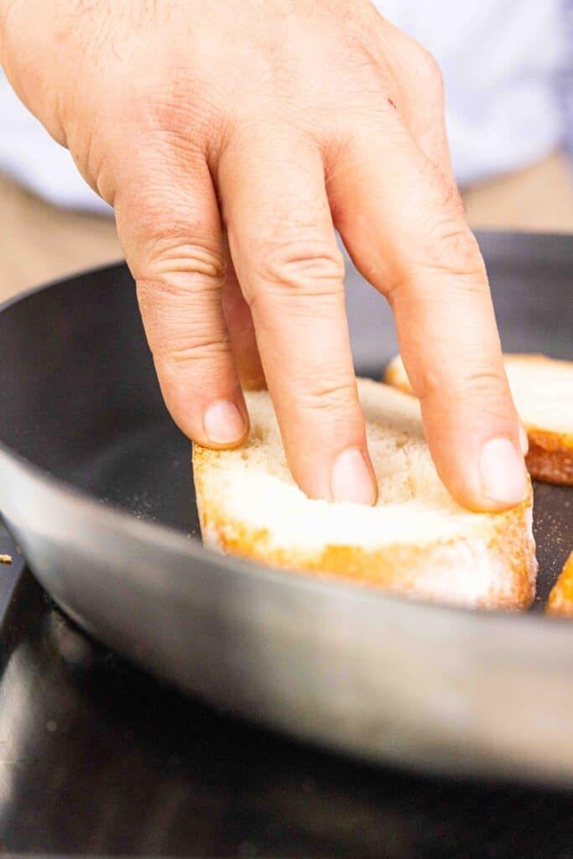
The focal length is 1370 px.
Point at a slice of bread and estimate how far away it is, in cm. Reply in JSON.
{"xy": [358, 532], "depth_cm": 28.0}
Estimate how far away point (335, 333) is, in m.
0.291
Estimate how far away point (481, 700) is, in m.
0.222
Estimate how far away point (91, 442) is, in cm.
37.6
